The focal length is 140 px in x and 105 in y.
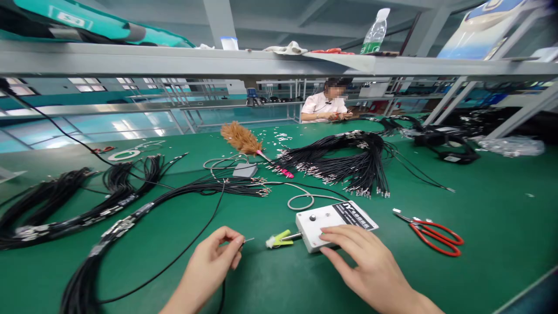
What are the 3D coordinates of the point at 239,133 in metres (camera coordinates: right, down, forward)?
(-0.248, -0.174, 0.765)

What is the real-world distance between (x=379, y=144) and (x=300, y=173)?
0.410m

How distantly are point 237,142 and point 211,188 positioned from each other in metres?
0.381

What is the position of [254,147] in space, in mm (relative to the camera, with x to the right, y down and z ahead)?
(-146, -67, 682)

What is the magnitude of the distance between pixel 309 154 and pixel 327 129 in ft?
1.814

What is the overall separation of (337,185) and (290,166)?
0.198 meters

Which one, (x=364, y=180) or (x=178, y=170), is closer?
(x=364, y=180)

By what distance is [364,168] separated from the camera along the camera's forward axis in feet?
1.797

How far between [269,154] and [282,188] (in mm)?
280

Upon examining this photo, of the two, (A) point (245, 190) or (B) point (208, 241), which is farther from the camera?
(A) point (245, 190)

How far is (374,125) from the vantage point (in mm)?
1136

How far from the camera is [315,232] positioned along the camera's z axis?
0.285 meters

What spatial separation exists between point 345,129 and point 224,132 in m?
0.893

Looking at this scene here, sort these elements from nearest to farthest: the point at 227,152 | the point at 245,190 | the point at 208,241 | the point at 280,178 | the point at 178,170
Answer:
the point at 208,241 → the point at 245,190 → the point at 280,178 → the point at 178,170 → the point at 227,152

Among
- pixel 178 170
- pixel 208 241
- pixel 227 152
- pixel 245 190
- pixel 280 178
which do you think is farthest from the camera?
pixel 227 152

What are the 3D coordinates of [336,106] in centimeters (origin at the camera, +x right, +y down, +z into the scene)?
(51.6, -65.1, 133.1)

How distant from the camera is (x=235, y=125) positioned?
34.76 inches

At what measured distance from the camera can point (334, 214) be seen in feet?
1.058

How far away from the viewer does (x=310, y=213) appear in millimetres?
328

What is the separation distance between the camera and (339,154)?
703 mm

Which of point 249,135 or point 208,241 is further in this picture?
point 249,135

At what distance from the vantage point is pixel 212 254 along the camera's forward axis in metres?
0.209

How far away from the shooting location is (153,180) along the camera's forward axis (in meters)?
0.523
